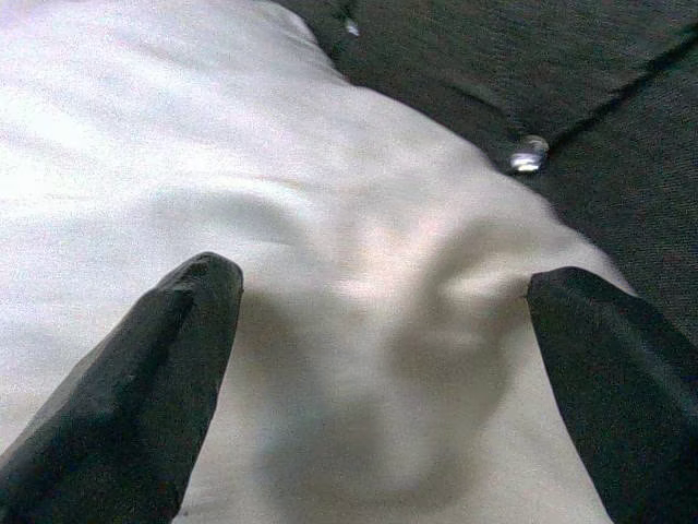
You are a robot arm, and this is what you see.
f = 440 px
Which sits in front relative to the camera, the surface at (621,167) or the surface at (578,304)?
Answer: surface at (578,304)
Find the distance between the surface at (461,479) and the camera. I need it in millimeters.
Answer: 104
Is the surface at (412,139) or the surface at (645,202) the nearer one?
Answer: surface at (412,139)
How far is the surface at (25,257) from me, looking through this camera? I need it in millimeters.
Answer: 105
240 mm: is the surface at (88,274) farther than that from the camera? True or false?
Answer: false
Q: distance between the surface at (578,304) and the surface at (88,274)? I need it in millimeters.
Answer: 105
